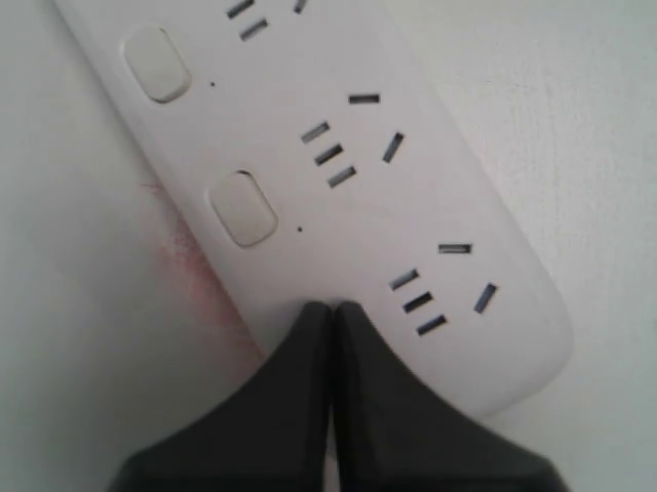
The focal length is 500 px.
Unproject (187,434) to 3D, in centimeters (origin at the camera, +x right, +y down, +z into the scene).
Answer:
(-1.7, 2.6, 6.3)

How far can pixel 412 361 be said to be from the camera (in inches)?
4.71

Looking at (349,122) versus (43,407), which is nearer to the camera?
(349,122)

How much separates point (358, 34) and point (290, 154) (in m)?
0.032

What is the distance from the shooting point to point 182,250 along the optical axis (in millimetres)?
139

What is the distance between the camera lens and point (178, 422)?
0.143 m

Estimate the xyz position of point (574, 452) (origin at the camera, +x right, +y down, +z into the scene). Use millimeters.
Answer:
(65, 60, 134)

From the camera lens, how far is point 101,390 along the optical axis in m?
0.145

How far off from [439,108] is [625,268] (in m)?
0.063

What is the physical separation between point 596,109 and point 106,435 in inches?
6.24

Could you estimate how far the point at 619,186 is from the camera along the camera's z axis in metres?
0.128

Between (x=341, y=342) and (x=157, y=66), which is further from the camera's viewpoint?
(x=157, y=66)

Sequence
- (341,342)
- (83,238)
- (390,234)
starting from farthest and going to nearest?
(83,238), (390,234), (341,342)

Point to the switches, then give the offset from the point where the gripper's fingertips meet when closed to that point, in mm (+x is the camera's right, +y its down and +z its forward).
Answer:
(241, 208), offset (-22, -38, 3)

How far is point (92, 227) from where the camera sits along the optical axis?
0.462 ft

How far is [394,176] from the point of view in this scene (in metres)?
0.119

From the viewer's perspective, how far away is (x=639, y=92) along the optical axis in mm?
125

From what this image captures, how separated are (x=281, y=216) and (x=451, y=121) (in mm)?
46
